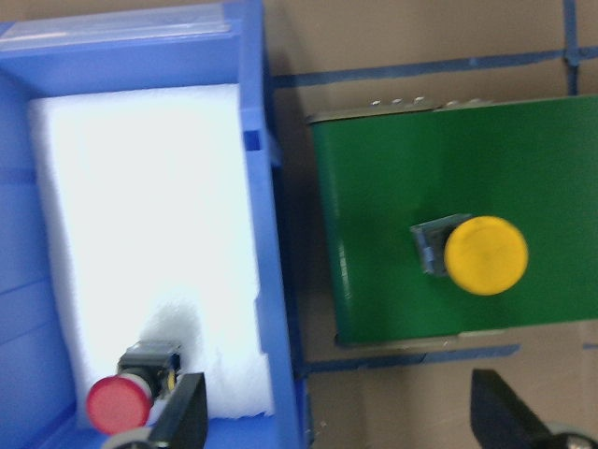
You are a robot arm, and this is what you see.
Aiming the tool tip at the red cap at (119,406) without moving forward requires 4.8 in left and 2.4 in down.
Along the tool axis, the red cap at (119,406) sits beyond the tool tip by 3.6 in.
